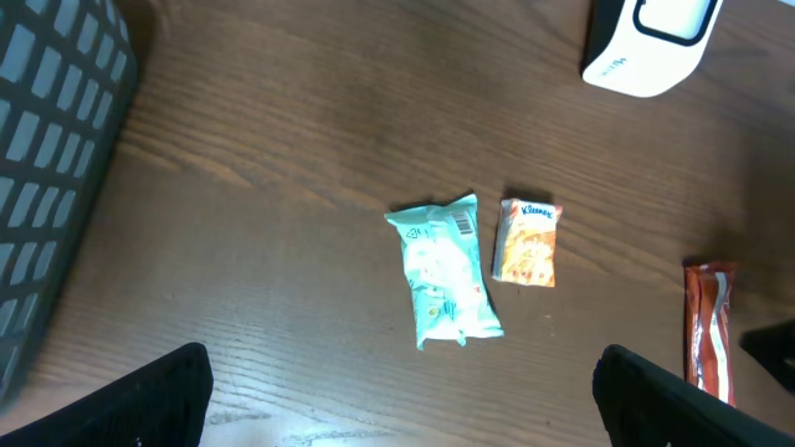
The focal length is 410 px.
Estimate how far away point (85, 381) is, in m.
0.313
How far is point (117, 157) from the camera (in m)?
0.326
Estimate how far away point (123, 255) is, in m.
0.323
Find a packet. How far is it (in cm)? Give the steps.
Position in the image: (523, 266)
Edge pixels: (522, 283), (533, 203)
Size in the image = √((533 - 522)² + (283 - 203)²) = 81 px
Physical size ≈ 7.0 cm
Depth = focal length · physical size / size in the image = 410 · 7.0 / 81 = 35.4 cm
